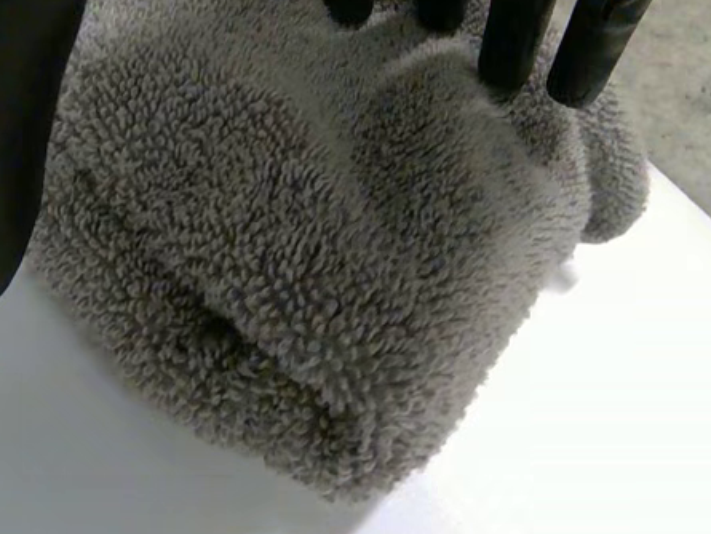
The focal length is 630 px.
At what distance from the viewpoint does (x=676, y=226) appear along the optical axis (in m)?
0.522

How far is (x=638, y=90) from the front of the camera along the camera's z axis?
60.1 cm

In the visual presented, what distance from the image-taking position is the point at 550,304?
378mm

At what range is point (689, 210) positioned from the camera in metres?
0.564
